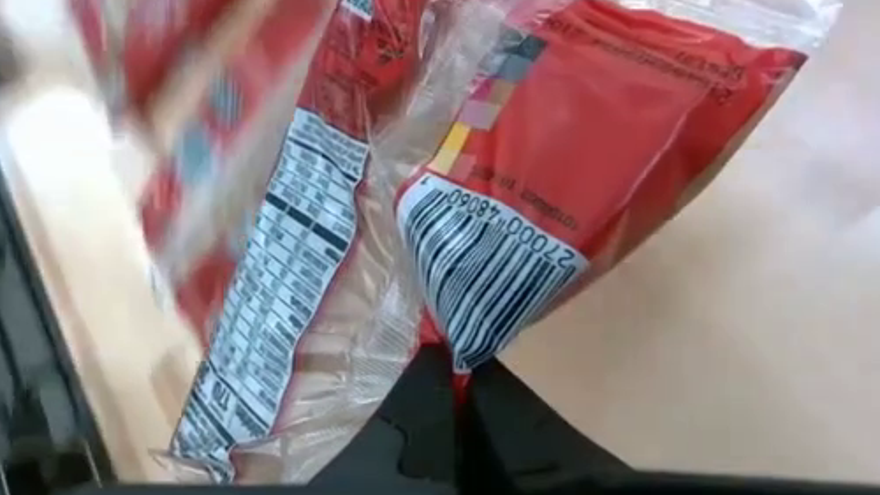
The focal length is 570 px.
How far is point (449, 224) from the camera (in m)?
0.101
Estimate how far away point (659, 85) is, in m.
0.093
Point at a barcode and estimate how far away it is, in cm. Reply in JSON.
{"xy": [497, 268], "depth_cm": 9.5}
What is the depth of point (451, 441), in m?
0.068
